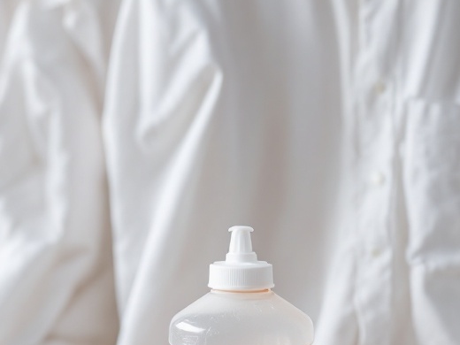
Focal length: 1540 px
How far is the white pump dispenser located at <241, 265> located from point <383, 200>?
approximately 24 centimeters

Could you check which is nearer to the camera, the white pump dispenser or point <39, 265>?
the white pump dispenser

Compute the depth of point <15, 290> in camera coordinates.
approximately 135 centimeters

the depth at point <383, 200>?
approximately 126 centimeters

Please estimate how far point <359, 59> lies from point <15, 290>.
approximately 36 centimeters

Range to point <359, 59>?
approximately 128 centimeters

